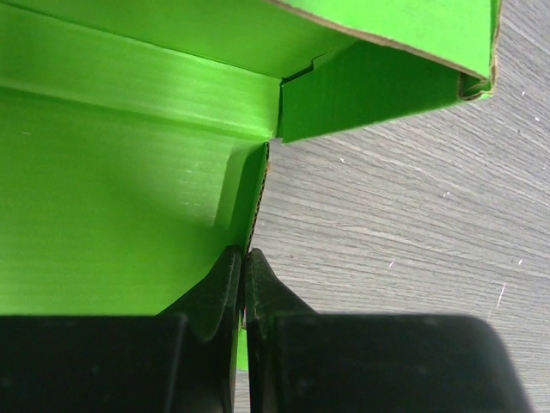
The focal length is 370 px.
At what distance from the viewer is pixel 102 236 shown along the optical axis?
124 mm

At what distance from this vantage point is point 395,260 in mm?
196

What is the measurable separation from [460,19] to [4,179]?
12.7 centimetres

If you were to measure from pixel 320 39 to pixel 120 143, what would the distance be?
71 mm

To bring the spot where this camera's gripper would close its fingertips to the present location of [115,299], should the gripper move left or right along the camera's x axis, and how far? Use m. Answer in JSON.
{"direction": "left", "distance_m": 0.044}

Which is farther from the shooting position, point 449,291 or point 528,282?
point 528,282

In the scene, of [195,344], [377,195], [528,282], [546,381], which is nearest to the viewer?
[195,344]

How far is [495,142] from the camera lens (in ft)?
0.69

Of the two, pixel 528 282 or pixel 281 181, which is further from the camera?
pixel 528 282

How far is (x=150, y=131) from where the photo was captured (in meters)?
0.12

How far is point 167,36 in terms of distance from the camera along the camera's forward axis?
0.369 feet

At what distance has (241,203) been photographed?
147mm

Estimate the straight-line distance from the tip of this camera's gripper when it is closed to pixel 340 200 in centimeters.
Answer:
5.4

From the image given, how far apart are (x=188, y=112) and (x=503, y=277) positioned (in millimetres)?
225

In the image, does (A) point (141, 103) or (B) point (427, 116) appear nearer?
(A) point (141, 103)

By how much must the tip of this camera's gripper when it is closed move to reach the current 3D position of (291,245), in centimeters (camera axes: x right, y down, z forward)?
(2.1, -0.3, 1.5)

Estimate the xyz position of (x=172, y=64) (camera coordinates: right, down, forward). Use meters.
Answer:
(-0.034, -0.048, 0.122)

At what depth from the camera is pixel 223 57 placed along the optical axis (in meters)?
0.12

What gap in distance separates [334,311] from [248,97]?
0.363 feet

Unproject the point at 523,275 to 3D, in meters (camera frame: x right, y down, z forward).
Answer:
(0.164, 0.046, 0.256)

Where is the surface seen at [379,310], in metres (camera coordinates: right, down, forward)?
(0.055, 0.055, 0.200)

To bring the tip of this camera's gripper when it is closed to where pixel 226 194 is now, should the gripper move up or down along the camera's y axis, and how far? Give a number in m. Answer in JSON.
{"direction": "up", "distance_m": 0.025}

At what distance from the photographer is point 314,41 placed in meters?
0.11

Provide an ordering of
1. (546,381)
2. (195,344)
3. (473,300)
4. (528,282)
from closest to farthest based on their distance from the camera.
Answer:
(195,344), (473,300), (528,282), (546,381)

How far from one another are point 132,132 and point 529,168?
227 mm

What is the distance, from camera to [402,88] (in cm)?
9.3

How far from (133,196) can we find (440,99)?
0.10 m
